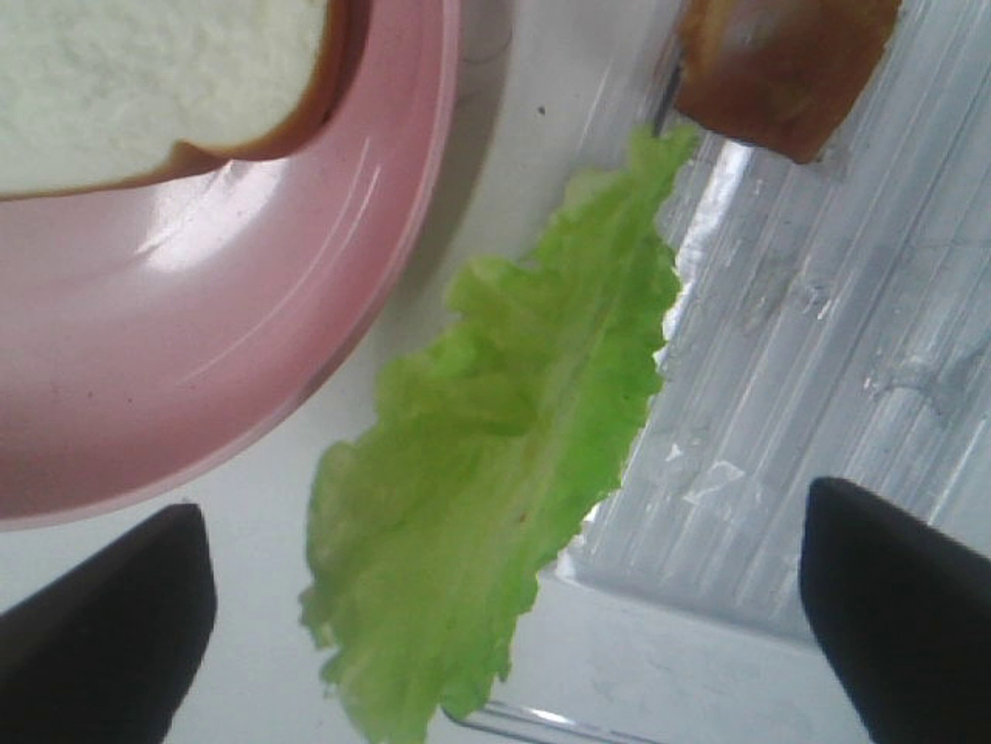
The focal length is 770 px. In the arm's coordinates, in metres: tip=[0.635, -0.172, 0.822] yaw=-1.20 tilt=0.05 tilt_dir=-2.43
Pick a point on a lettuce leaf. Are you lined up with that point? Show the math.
Lettuce leaf: at (496, 467)
Spot straight below the gripper: (494, 516)
Error right in the image: about -0.001 m
Error up in the image: about 0.009 m
Image right, in the arm's axes = (cos(yaw), sin(yaw)) = (cos(-1.20), sin(-1.20)) = (0.362, -0.932)
Image up, in the arm's axes = (-sin(yaw), cos(yaw)) = (0.932, 0.362)
Move = error right * image right + error up * image up = -0.001 * (0.362, -0.932) + 0.009 * (0.932, 0.362) = (0.008, 0.004) m
Target = tip + move = (0.635, -0.172) + (0.008, 0.004) = (0.643, -0.168) m
Length of the move = sqrt(0.008^2 + 0.004^2) = 0.009 m
Lined up (within 0.02 m)? 0.009 < 0.02, so yes
